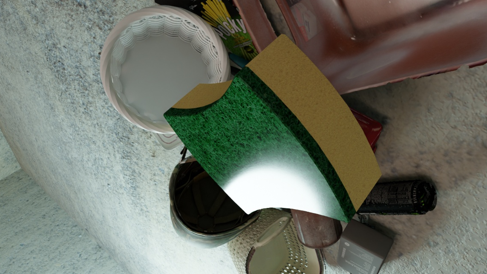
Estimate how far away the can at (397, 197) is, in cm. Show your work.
Edge pixels: (365, 198), (437, 198)
Physical size ~ 11.4 cm
Apparent size = 437 - 365 = 72 px
Focal length ~ 390 px
Depth = focal length * physical size / apparent size = 390 * 11.4 / 72 = 61.8 cm
